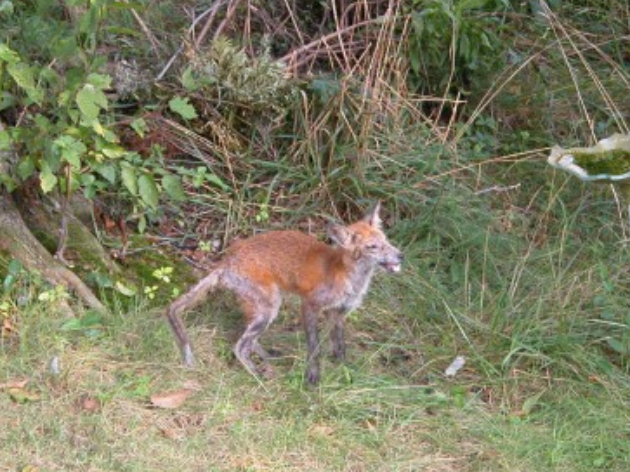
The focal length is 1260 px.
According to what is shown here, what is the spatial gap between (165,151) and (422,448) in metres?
3.02

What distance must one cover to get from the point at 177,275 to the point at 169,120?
1274mm

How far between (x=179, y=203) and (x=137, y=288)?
0.97 meters

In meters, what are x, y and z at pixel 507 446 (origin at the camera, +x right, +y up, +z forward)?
(0.96, -1.05, 6.22)

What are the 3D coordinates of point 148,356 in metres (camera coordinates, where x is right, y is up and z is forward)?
(-0.89, -0.65, 6.77)

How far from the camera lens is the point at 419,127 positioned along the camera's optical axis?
8.42 metres

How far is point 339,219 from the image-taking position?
7.92 meters

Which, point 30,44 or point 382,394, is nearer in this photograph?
point 382,394

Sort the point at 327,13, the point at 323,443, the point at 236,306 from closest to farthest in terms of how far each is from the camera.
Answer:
the point at 323,443
the point at 236,306
the point at 327,13

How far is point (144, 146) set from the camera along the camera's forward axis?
838 cm

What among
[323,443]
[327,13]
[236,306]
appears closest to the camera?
[323,443]

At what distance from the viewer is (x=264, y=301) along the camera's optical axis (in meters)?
7.07

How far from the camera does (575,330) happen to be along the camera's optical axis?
7.07 meters

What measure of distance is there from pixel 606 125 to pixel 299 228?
2.27 metres

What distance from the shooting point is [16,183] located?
721 cm

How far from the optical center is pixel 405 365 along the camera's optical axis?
706cm

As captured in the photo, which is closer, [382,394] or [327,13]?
[382,394]

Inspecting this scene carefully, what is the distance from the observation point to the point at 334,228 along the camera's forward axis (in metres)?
7.04

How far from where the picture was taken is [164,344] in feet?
22.6

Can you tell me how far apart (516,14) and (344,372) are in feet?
10.8

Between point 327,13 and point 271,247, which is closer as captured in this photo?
point 271,247

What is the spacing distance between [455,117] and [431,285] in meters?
1.79

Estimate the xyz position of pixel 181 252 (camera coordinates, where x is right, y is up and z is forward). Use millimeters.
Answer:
(-829, -105, 7904)
